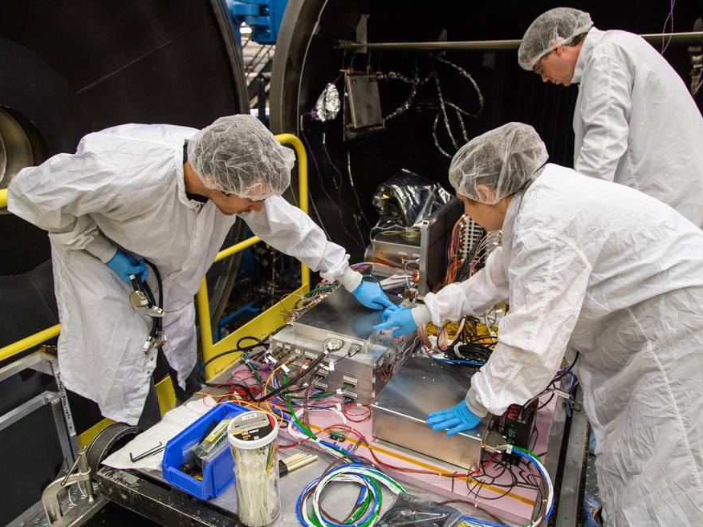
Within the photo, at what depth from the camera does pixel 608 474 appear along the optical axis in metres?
1.09

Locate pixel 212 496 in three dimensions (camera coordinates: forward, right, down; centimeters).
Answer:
(97, -27, 46)

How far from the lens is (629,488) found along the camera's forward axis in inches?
40.5

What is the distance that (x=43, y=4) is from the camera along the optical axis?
1354 millimetres

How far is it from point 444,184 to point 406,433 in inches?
84.3

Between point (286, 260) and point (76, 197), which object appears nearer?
point (76, 197)

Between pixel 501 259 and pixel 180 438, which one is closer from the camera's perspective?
pixel 180 438

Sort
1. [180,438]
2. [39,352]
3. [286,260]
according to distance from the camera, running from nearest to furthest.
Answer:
1. [180,438]
2. [39,352]
3. [286,260]

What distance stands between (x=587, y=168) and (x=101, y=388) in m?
1.56

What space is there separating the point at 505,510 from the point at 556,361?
1.07 ft

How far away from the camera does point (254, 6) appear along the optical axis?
2.17 metres

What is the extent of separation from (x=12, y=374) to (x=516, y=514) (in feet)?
3.86

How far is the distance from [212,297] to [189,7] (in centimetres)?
108

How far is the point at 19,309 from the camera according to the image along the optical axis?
146 centimetres

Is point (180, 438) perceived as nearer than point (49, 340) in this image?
Yes

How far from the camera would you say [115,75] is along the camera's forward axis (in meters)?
1.59

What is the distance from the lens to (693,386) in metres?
0.97

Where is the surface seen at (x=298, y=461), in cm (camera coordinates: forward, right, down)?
(110, -12, 44)

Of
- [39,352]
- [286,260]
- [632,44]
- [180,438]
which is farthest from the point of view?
[286,260]

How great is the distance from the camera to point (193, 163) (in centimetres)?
111

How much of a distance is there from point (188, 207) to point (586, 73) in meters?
1.31

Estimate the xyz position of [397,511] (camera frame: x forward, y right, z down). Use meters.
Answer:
(0.93, 0.09, 0.47)

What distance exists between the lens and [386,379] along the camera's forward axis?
137 cm
